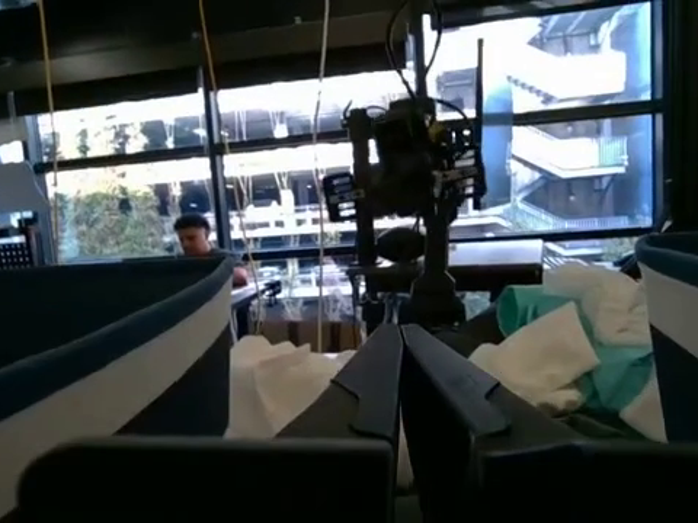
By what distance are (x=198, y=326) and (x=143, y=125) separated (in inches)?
138.39

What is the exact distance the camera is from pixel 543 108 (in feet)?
10.139

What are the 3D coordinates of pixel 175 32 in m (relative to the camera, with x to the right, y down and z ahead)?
(-1.157, -1.522, 3.103)

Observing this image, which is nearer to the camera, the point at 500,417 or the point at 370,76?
the point at 500,417

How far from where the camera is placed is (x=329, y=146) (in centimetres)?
323.7

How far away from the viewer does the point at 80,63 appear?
10.377ft

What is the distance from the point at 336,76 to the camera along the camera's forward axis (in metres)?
3.163

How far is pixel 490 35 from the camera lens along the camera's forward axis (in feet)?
9.987

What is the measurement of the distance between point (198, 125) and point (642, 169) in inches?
117.35

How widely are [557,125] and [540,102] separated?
0.191 m

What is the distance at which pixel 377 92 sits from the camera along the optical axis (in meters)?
3.150

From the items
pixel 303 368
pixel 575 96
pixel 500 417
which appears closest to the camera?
pixel 500 417

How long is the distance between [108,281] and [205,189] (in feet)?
10.342

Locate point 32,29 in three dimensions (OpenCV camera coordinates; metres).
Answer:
(-2.168, -1.588, 3.171)

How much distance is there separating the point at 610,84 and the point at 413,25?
1.318 meters

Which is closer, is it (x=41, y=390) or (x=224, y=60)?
(x=41, y=390)

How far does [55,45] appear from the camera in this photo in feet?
10.372

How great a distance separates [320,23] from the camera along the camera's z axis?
302.6cm

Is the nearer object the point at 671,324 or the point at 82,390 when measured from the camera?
the point at 82,390

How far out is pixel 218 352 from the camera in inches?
9.74

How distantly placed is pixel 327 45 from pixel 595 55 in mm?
1713

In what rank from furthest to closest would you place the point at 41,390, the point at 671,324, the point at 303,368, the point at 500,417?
the point at 303,368, the point at 671,324, the point at 41,390, the point at 500,417

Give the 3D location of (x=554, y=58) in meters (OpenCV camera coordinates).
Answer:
(1.322, -1.305, 3.036)
